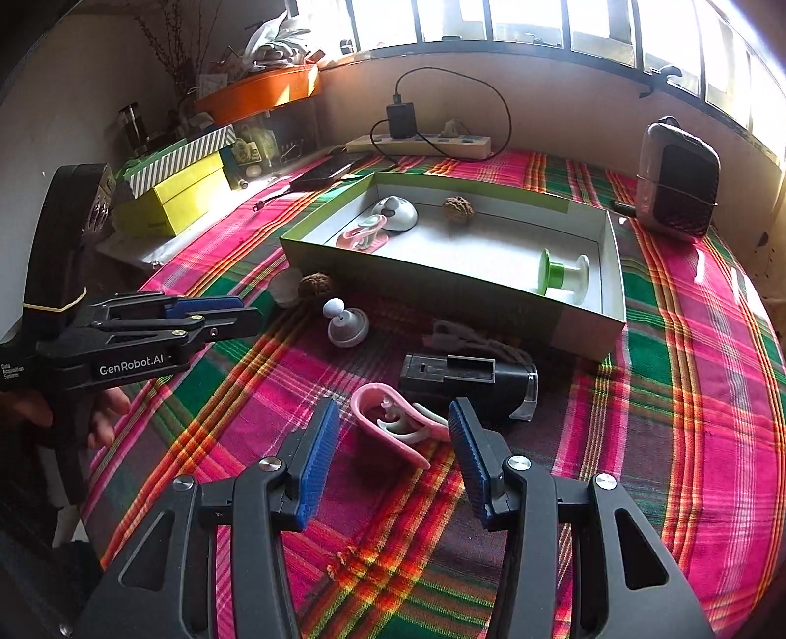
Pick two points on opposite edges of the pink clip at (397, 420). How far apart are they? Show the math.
Physical size ≈ 3.9 cm
Edges: (355, 391), (425, 439)
Apparent size = sqrt((425 - 355)^2 + (439 - 391)^2) = 85 px
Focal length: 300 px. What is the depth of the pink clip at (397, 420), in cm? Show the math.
Depth = focal length * physical size / apparent size = 300 * 3.9 / 85 = 13.8 cm
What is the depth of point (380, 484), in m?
0.125
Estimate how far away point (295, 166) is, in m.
0.517
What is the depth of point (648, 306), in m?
0.170
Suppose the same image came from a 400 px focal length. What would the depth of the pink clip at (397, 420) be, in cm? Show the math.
Depth = focal length * physical size / apparent size = 400 * 3.9 / 85 = 18.4 cm
